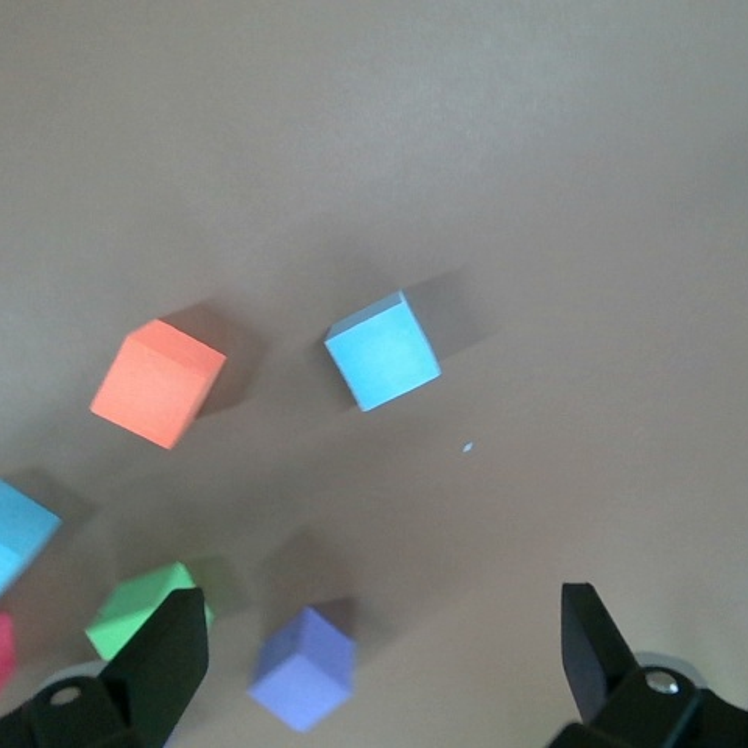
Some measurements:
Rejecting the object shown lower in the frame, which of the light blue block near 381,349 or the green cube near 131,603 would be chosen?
the light blue block
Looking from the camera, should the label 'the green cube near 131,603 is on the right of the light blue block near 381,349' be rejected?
yes
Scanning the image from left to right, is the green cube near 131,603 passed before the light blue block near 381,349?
yes
